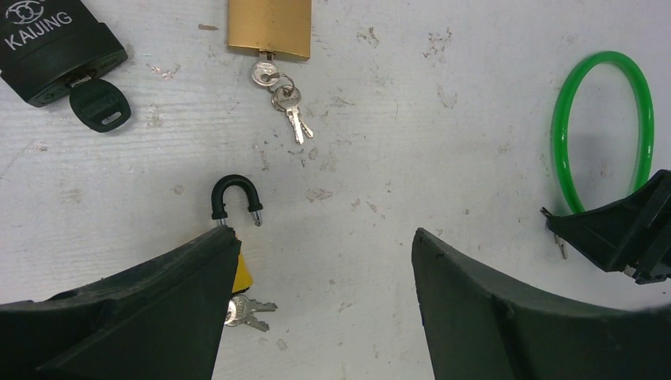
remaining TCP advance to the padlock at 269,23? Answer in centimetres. Looks like 15.2 cm.
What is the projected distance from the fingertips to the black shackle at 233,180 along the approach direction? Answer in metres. Roughly 0.075 m ahead of the tips.
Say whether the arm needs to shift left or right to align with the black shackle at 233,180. Should be left.
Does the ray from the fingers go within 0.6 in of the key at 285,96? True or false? False.
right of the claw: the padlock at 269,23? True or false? False.
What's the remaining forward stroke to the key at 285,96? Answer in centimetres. Still 13.1 cm.
